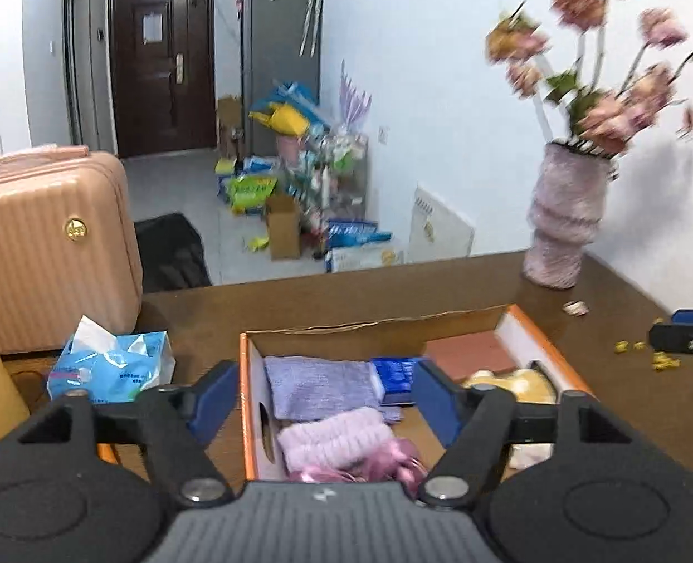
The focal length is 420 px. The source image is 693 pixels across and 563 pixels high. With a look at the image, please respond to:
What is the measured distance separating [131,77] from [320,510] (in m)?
4.819

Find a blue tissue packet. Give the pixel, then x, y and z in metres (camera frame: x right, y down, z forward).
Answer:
(393,376), at (0.050, 0.101, 0.432)

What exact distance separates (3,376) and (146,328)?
22.7 centimetres

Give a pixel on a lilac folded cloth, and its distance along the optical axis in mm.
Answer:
[318,385], 414 mm

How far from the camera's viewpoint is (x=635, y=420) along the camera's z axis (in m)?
0.406

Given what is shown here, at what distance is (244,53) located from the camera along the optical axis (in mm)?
2517

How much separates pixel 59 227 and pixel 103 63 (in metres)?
4.308

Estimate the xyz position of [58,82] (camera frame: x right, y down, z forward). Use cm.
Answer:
(-213.2, -147.0, 228.7)

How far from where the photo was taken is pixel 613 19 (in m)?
0.591

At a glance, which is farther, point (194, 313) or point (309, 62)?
point (309, 62)

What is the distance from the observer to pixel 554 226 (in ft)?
2.027

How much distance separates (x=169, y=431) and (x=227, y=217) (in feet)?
9.258

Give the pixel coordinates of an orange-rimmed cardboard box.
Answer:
(244, 396)

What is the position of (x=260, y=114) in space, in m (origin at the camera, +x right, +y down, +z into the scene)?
(-0.567, -1.111, 2.575)

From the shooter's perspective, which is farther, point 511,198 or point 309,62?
point 309,62

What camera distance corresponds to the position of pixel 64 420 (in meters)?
0.075

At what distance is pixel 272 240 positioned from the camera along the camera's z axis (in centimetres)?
219.1

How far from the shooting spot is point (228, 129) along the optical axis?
3.850 metres

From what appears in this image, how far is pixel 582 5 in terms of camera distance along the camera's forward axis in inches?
13.48

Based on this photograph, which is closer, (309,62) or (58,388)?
(58,388)
